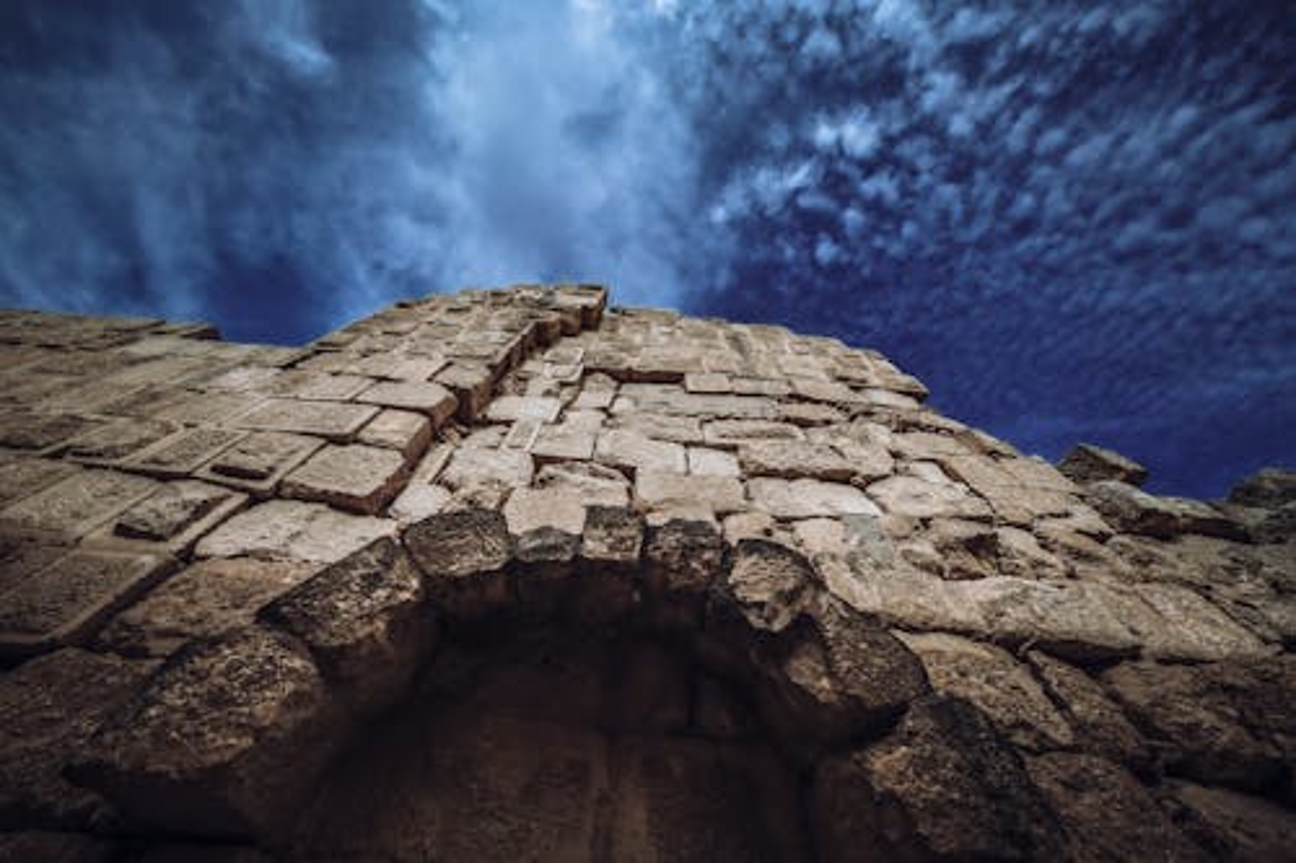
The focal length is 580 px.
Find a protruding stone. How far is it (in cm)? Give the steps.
Location: (216, 739)
Endpoints: (104, 794), (322, 685)
Span in pixels = √((322 − 104)² + (794 − 685)²) = 244 px
Actual span ≈ 50.0 cm
Depth = focal length × actual span / span in pixels = 580 × 50.0 / 244 = 118.9 cm
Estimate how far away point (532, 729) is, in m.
1.639
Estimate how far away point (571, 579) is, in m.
1.646
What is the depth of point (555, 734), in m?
1.639
